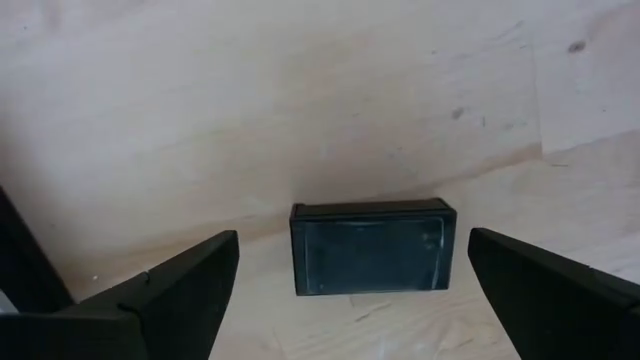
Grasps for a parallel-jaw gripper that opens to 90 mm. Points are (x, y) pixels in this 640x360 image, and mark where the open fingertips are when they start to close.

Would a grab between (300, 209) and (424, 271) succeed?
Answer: No

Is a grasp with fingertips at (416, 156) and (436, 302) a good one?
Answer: Yes

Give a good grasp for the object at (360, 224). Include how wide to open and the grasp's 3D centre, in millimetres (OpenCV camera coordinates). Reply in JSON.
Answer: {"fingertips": [[367, 298], [369, 176]], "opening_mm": 58, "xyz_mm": [19, 25, 137]}

